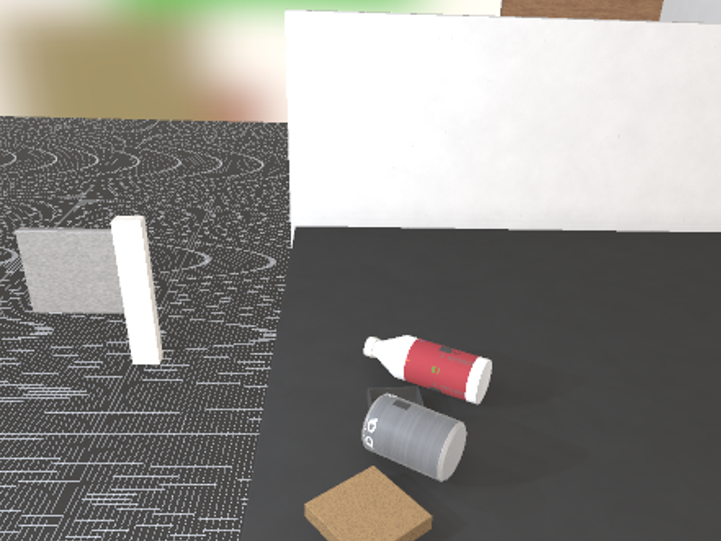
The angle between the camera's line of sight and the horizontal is 26 deg.
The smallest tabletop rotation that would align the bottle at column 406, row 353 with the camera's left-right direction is 29 deg.
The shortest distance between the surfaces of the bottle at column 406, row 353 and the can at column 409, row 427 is 0.086 m.
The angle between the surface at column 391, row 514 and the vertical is 90 deg.
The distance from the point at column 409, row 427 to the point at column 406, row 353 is 0.176 m.
